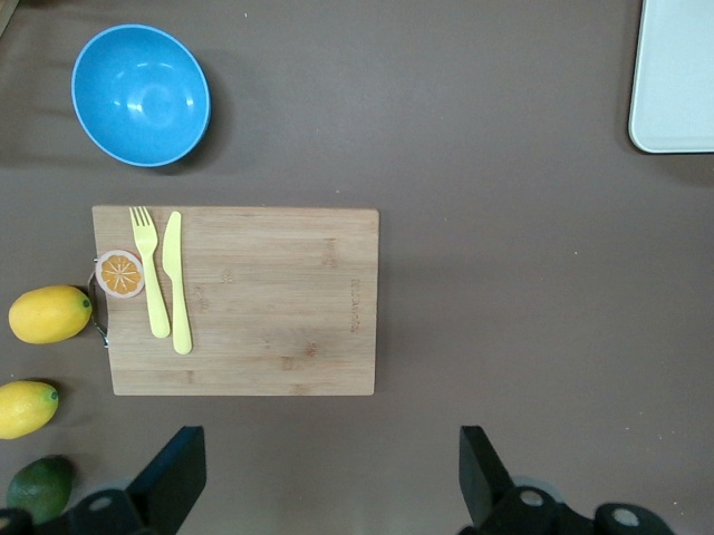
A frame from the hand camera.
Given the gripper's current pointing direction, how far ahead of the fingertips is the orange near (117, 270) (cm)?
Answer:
That'd be 33.9 cm.
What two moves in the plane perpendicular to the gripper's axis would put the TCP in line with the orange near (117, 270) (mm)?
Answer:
Move 273 mm left and 35 mm up.
